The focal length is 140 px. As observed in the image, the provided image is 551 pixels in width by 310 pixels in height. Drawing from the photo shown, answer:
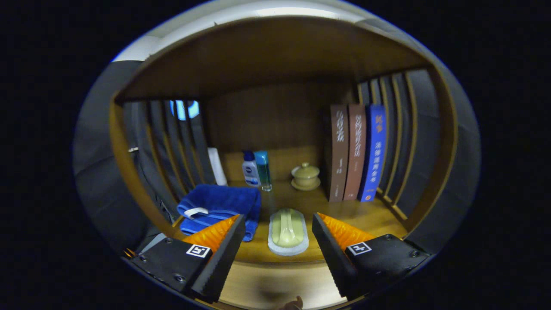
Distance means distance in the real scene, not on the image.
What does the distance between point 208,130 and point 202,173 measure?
17.4cm

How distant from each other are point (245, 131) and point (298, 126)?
17.4 cm

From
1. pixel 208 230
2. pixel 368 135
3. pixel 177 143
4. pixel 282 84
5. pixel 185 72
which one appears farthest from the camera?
pixel 282 84

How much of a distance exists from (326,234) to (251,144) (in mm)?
410

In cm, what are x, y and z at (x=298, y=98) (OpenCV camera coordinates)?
(5.9, -21.8, 38.7)

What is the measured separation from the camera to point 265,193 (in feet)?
1.377

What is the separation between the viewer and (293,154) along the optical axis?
462 millimetres

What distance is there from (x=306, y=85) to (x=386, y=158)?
12.85 inches

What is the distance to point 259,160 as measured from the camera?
390mm

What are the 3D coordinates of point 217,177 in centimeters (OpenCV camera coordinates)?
(-20.6, 6.3, 43.9)

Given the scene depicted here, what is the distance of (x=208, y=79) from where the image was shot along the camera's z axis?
21.7 cm

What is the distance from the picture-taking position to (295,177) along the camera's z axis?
39.7cm

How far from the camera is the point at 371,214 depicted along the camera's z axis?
0.835 feet

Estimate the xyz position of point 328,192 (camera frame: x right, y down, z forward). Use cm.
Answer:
(13.1, 9.5, 34.7)

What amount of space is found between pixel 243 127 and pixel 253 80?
18.7cm

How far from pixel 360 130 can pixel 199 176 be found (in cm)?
46.0

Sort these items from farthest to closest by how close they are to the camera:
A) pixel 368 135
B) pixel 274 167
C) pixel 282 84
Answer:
pixel 274 167
pixel 282 84
pixel 368 135

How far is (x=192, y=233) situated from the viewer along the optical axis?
0.738ft

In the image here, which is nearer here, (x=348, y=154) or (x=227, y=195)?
(x=348, y=154)

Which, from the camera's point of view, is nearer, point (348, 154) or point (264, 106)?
point (348, 154)

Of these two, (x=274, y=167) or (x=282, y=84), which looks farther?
(x=274, y=167)

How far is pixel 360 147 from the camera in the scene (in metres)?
0.266

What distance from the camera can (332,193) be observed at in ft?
1.057
